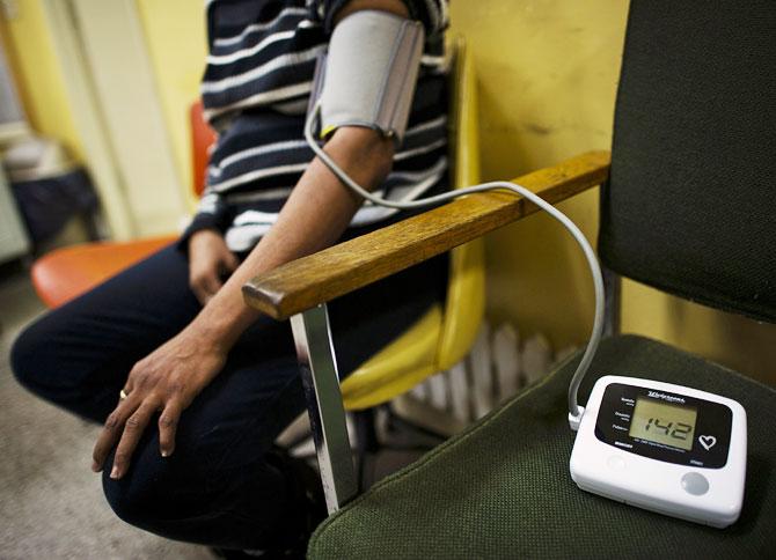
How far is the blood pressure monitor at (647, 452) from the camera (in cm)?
48.2
